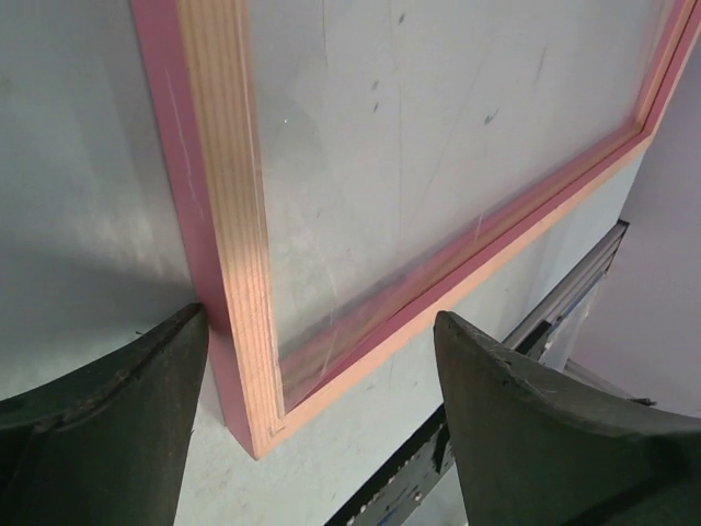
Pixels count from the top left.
The surface at (600, 47) is how far from the surface at (187, 317)? Answer in millimeters.

~300 mm.

The surface at (81, 33) is how far from the surface at (198, 155)? Answer in millimeters.

~33 mm.

The surface at (119, 98) is how far from the surface at (26, 158)? Answer in millimeters.

~23 mm.

What's the depth to the surface at (198, 155)? Answer in millimeters.

~109 mm.

In this picture, how far from the camera is the surface at (119, 98)? Answer in millimeters.

~101 mm.

